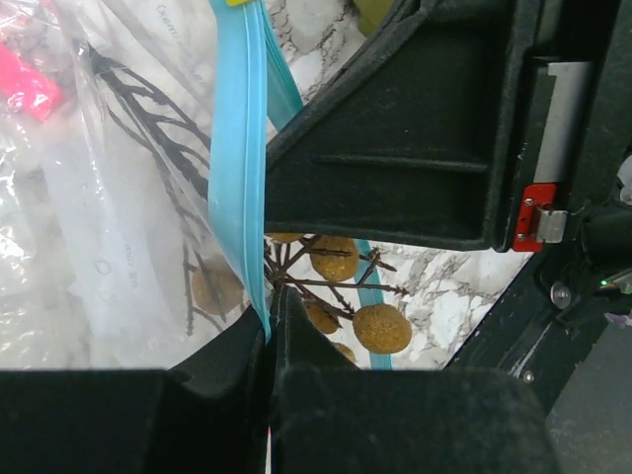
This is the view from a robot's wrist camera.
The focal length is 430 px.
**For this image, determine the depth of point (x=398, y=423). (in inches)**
1.2 inches, roughly.

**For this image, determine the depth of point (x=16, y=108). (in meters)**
It's 0.279 meters away.

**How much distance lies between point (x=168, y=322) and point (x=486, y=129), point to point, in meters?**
I'd say 0.257 meters.

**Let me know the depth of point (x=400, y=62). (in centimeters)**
Roughly 11.4 centimeters.

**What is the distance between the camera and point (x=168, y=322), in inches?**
Its depth is about 11.9 inches.

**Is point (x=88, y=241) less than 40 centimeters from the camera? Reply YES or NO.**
YES

